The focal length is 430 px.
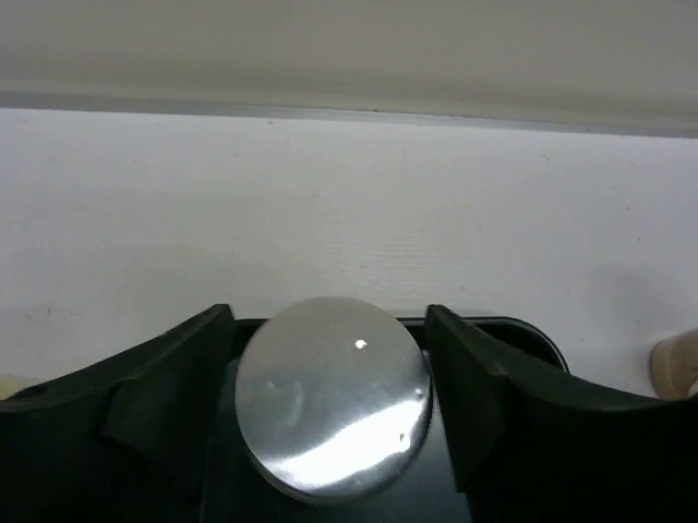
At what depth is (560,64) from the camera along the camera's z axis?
36.7 cm

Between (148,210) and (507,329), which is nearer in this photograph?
(507,329)

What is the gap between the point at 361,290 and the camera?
0.997 ft

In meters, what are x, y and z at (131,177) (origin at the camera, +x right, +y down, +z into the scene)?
(-0.159, -0.069, 0.321)

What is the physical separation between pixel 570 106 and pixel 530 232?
0.161 metres

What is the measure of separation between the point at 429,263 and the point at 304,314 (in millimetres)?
203

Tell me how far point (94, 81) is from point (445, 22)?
28.9cm

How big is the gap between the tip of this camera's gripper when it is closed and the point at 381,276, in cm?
16.6

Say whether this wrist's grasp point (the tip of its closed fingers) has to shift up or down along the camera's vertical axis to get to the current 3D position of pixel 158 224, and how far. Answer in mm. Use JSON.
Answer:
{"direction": "up", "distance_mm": 48}

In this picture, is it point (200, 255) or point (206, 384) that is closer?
point (206, 384)

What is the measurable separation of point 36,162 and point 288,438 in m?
0.319

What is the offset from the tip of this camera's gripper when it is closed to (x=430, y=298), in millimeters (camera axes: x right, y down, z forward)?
(69, 5, 159)

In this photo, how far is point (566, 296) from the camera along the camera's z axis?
0.324m

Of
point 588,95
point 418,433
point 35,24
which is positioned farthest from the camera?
point 588,95

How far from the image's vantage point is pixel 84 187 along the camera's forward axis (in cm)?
31.2

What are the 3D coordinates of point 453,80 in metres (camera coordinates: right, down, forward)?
(0.100, -0.168, 0.377)

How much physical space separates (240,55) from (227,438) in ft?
0.941

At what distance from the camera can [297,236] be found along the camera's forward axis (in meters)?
0.317

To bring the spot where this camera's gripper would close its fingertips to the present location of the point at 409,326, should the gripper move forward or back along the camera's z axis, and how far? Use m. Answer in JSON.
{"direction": "forward", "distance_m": 0.121}

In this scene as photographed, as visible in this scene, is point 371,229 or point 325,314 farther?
point 371,229

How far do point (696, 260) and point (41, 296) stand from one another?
0.504 metres

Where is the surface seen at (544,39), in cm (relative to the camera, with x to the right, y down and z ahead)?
(16.6, -18.6, 34.2)

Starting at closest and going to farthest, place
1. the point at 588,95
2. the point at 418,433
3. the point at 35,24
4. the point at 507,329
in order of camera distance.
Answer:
the point at 418,433 < the point at 507,329 < the point at 35,24 < the point at 588,95

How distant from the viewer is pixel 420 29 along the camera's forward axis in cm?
32.8

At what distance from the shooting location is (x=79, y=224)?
29.8cm

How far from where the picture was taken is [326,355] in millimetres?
127

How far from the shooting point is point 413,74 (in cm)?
36.9
